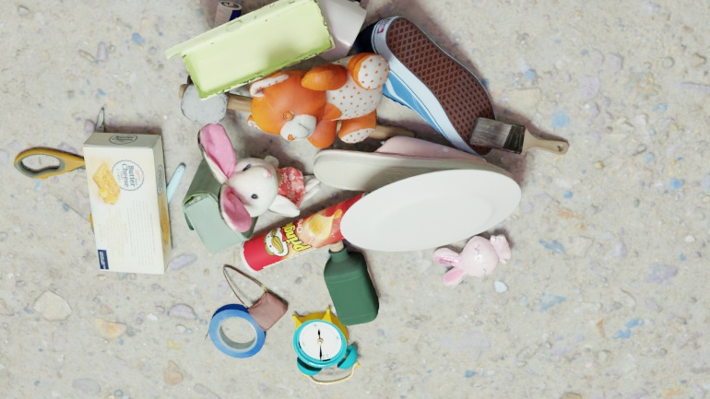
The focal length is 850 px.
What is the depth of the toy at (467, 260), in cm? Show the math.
Opposite edges: (434, 261), (506, 238)
Real span across the view ≈ 10.9 cm
Span in the image = √((506 - 434)² + (261 - 238)²) = 76 px
Distance from the camera = focal length × real span / span in the image = 850 × 10.9 / 76 = 121.9 cm
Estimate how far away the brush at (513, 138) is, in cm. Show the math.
Opposite edges: (472, 130), (568, 149)
Real span across the view ≈ 12.9 cm
Span in the image = √((568 - 472)² + (149 - 130)²) = 98 px
Distance from the camera = focal length × real span / span in the image = 850 × 12.9 / 98 = 111.9 cm
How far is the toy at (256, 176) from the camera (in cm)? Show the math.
Opposite edges: (198, 131), (312, 194)
Real span across the view ≈ 17.8 cm
Span in the image = √((312 - 198)² + (194 - 131)²) = 130 px
Distance from the camera = focal length × real span / span in the image = 850 × 17.8 / 130 = 116.4 cm
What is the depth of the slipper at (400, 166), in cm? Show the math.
Opposite edges: (316, 176), (484, 159)
Real span across the view ≈ 23.0 cm
Span in the image = √((484 - 316)² + (176 - 159)²) = 169 px
Distance from the camera = focal length × real span / span in the image = 850 × 23.0 / 169 = 115.7 cm
